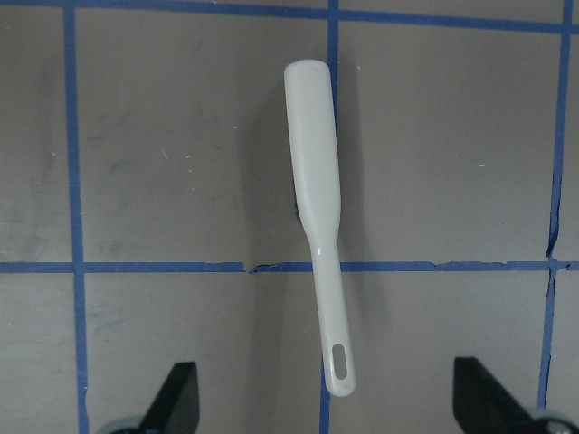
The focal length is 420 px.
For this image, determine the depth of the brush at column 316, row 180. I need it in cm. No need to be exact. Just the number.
35
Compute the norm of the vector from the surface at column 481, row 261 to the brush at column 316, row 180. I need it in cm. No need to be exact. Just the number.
21
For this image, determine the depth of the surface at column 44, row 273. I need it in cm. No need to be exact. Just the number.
39
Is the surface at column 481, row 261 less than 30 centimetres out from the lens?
No
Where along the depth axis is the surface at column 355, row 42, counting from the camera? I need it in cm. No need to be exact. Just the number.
39
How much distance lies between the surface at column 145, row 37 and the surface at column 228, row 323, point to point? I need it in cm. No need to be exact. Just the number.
28
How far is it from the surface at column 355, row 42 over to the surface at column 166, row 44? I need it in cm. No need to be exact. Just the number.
17
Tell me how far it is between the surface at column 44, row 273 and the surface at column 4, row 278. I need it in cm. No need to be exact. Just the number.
4
